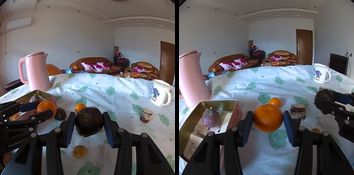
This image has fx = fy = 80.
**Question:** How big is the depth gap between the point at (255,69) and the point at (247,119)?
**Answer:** 13.5in.

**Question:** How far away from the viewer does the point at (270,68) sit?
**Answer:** 17.6in.

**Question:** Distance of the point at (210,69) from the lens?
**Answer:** 81.5in.

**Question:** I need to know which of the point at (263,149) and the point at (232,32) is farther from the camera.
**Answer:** The point at (232,32).

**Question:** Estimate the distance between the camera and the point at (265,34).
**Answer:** 148.9in.

